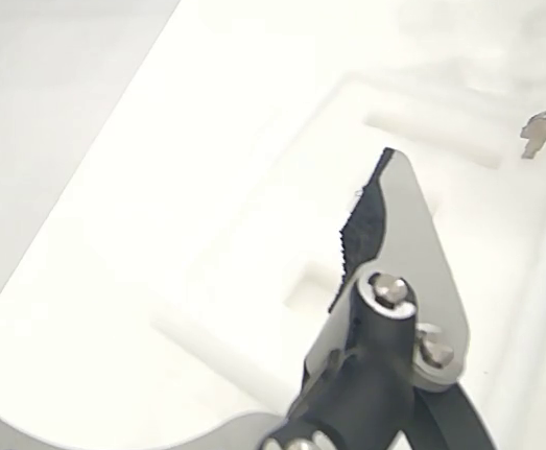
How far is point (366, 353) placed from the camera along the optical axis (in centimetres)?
8.4

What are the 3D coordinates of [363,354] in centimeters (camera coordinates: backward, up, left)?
(-8.5, -1.9, -1.3)

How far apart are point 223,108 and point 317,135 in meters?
0.09

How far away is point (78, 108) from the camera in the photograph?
1.40 meters

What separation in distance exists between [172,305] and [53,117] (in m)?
1.24

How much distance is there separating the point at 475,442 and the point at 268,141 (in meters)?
0.34

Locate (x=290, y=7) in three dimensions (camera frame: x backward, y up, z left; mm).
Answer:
(-617, 267, -29)

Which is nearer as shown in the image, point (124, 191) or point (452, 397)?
point (452, 397)

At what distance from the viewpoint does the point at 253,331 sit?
31.4 centimetres

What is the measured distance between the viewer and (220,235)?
358mm

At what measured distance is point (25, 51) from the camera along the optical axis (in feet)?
5.26

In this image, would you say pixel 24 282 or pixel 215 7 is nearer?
pixel 24 282

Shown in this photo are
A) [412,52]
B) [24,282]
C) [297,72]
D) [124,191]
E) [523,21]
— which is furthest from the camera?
[523,21]

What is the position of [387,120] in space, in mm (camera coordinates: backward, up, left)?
(-448, 87, -94)

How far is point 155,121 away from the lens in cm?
47.4

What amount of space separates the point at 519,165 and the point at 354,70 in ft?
0.49

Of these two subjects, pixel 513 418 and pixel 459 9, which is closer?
pixel 513 418

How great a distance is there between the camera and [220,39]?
571mm

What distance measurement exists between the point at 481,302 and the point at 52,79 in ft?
4.92

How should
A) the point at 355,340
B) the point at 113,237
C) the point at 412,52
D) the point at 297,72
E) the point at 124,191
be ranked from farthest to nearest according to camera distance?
the point at 412,52 > the point at 297,72 > the point at 124,191 > the point at 113,237 > the point at 355,340

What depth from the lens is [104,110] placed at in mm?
1391

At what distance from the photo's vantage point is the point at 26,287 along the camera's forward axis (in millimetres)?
353

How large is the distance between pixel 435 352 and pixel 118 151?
39.9cm
